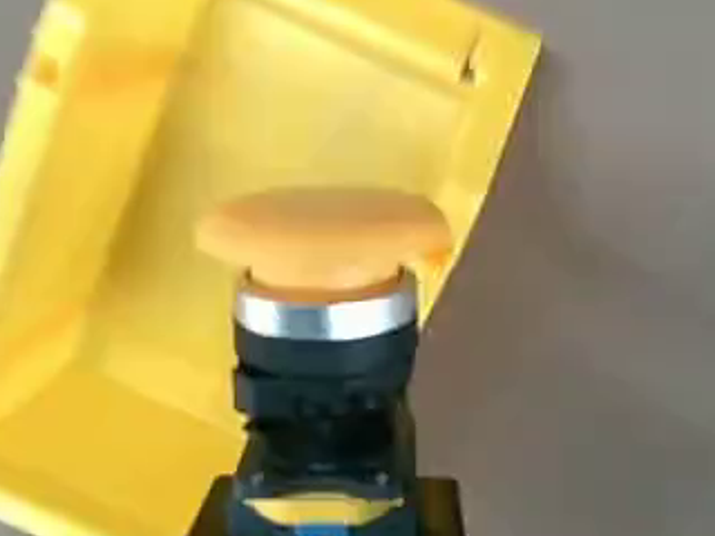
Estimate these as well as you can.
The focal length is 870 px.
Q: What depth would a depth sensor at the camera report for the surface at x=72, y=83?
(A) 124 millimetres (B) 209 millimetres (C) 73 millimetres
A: (B)
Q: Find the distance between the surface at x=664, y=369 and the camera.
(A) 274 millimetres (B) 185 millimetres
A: (A)
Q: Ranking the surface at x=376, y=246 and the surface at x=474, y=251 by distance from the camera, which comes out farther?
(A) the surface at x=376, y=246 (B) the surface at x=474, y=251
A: (B)
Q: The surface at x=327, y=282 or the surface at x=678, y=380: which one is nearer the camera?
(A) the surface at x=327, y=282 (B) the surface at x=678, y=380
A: (A)
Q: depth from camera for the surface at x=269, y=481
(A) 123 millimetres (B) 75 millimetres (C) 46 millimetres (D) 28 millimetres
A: (A)
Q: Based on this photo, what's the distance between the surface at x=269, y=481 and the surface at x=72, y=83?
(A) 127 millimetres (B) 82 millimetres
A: (A)
